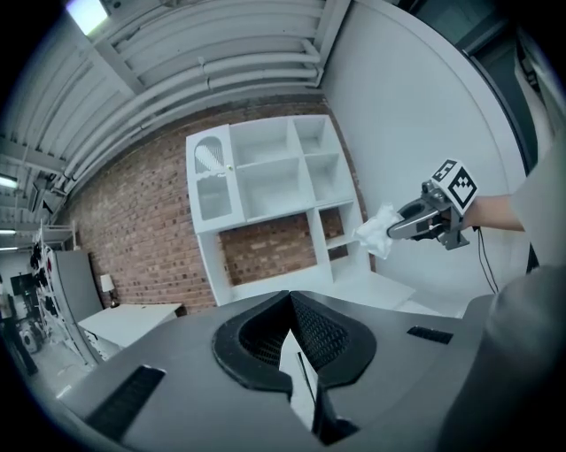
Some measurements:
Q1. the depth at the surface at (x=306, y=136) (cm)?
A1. About 97.5 cm.

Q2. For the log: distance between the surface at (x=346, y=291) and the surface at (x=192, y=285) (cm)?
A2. About 115.6 cm.

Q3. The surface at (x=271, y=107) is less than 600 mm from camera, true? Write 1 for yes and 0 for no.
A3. 0

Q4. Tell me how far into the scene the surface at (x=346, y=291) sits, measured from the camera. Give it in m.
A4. About 0.651 m.

